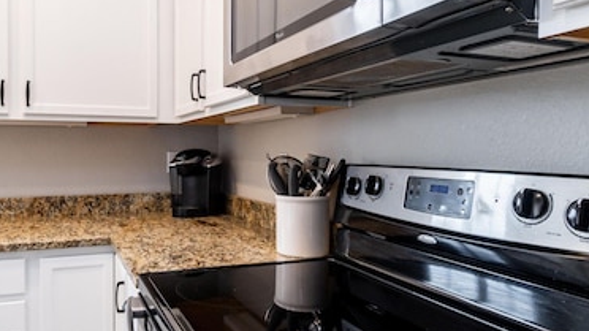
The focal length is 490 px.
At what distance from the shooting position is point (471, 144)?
3.62 feet

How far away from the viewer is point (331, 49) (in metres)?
0.86

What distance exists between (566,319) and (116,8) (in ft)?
6.48

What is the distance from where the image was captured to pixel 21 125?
221 cm

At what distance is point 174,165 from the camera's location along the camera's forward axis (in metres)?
2.27

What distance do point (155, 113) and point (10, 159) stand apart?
29.0 inches

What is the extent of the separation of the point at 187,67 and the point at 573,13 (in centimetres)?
165

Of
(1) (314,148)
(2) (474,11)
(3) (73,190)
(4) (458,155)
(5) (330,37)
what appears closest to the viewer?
(2) (474,11)

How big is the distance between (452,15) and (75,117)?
1.76m

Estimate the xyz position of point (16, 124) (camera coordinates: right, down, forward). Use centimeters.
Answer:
(-127, -19, 214)

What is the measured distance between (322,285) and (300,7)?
24.7 inches

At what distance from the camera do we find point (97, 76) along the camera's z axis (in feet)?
6.74

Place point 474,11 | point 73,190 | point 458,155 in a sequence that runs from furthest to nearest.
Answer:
point 73,190 > point 458,155 > point 474,11

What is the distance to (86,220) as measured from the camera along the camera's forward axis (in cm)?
219

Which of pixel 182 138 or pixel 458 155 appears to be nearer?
pixel 458 155

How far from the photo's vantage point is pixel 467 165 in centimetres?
111

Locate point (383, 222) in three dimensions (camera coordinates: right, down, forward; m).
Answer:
(0.21, 0.14, 1.22)

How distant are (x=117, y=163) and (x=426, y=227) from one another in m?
1.79

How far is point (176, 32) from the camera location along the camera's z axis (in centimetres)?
217

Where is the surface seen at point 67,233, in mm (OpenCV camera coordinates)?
(-880, 263, 1829)

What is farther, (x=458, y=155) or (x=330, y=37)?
(x=458, y=155)

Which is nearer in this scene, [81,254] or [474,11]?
[474,11]

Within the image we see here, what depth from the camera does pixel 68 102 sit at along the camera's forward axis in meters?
2.00
